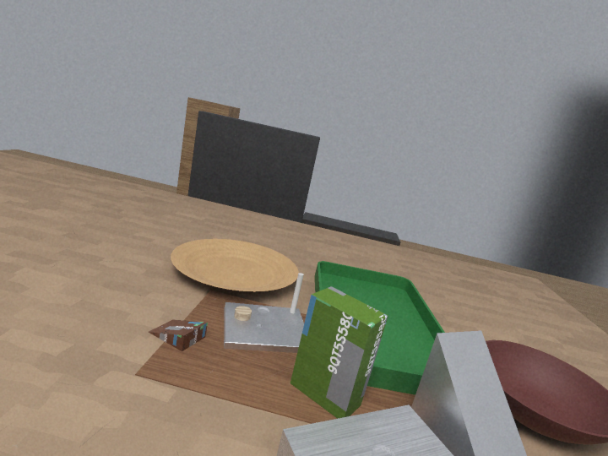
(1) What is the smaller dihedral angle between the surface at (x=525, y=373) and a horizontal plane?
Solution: 42°.
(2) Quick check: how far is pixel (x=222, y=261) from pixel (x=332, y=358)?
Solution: 0.368 m.
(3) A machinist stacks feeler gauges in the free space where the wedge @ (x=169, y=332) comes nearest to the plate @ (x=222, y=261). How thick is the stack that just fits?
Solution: 0.079 m.
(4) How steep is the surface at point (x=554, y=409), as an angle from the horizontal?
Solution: 3°.
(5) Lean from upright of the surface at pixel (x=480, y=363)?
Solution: 48°.
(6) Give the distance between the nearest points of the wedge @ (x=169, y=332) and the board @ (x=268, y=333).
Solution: 0.023 m.
